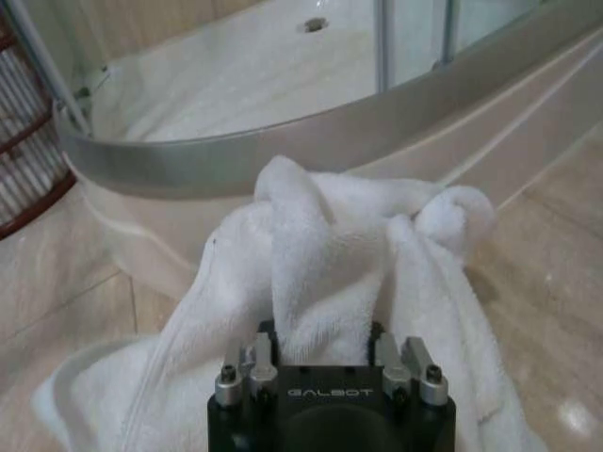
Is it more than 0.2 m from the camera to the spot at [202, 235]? yep
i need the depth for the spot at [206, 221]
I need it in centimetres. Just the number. 37.1
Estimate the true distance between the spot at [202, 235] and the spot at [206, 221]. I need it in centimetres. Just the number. 1.7
